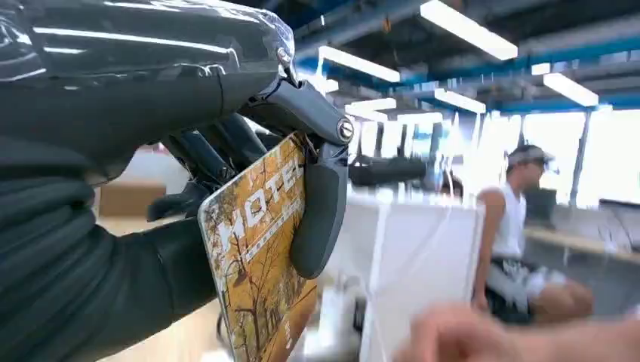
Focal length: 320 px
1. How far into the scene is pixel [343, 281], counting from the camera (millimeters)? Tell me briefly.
The range from the camera to pixel [343, 281] is 476mm.
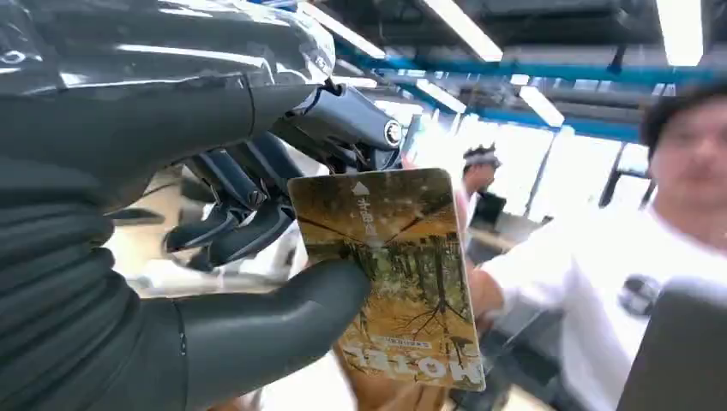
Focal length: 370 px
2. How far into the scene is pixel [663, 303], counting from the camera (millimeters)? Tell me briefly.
The range from the camera to pixel [663, 303] is 168mm.
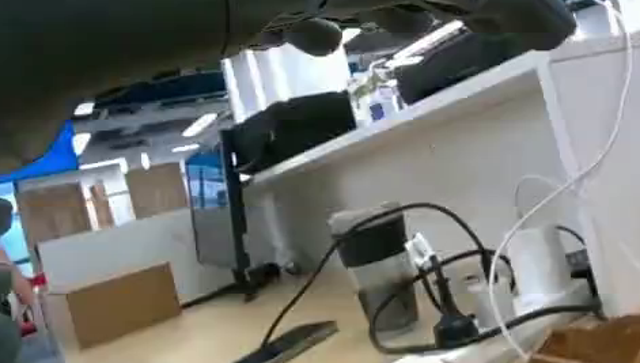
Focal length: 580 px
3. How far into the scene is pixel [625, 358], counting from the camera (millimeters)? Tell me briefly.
The range from the camera to pixel [625, 358] is 257mm.
